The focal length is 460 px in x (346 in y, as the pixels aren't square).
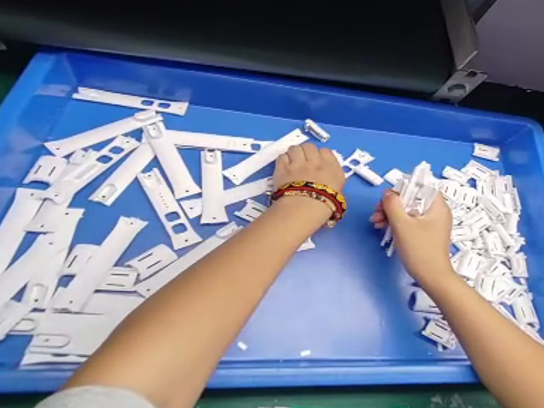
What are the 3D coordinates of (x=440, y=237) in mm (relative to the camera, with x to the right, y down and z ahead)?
(153, 40, 404)

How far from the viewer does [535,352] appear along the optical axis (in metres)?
0.34

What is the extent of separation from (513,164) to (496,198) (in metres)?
0.09

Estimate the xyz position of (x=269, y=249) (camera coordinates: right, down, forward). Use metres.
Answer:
(0.002, 0.040, 0.350)

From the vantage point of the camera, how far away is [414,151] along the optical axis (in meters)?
0.55

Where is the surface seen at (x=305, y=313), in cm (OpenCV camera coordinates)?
(3.7, 13.3, 46.4)

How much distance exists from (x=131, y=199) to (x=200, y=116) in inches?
5.51

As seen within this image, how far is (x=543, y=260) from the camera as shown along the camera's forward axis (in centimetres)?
49.9

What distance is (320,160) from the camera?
47.5 cm

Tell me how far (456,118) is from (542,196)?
0.17m

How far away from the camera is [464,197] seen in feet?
1.73

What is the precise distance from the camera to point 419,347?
0.46 metres

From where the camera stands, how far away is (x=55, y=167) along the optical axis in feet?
1.62

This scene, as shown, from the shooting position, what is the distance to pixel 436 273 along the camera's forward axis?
1.301ft

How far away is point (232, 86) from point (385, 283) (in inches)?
13.63

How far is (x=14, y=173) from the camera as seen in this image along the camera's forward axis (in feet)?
1.60
